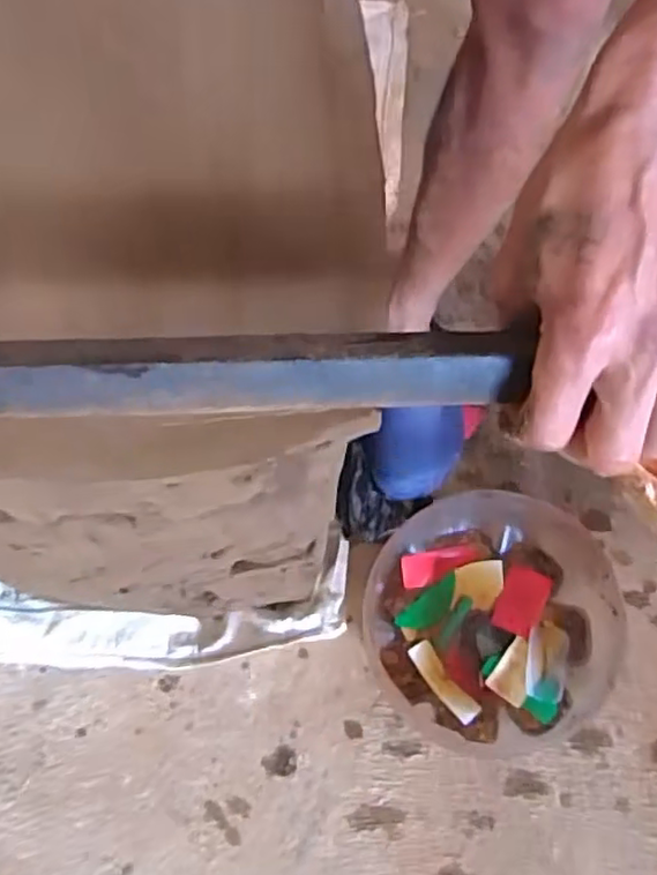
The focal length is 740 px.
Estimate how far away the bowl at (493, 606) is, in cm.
74.7
